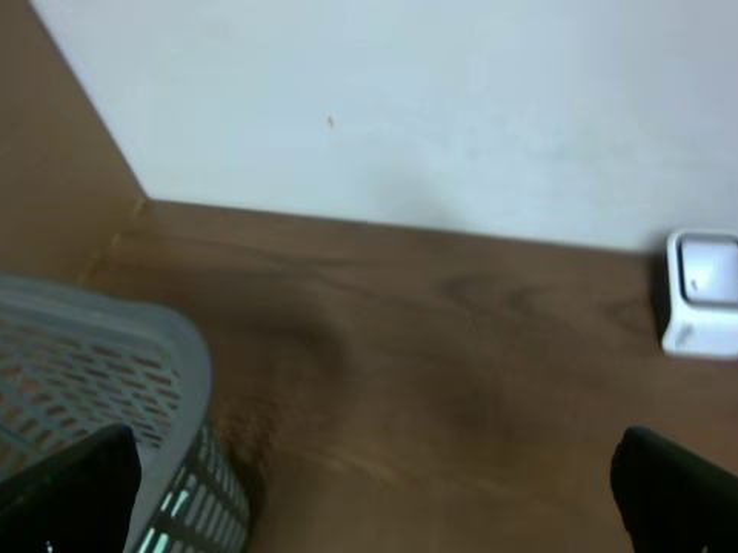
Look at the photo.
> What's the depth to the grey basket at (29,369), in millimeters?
approximately 434 millimeters
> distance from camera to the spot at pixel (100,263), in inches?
approximately 29.5 inches
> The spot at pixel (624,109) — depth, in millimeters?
approximately 512 millimeters
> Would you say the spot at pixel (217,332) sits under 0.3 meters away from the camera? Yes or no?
no
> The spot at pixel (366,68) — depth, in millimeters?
approximately 552 millimeters
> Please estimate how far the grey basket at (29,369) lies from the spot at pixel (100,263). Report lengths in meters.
approximately 0.347 meters
